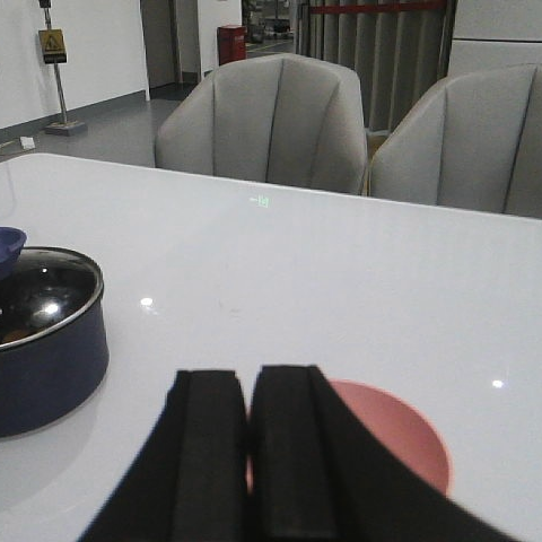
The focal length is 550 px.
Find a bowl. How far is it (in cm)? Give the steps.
Location: (408, 439)
Edges: (349, 380), (451, 474)
Size in pixels = √((451 − 349)² + (474 − 380)²) = 139 px
Physical size ≈ 9.3 cm
Distance = focal length × physical size ÷ size in pixels = 550 × 9.3 ÷ 139 = 36.8 cm
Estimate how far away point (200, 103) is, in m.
1.257
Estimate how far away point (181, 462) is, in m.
0.085
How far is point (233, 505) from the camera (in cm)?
7.7
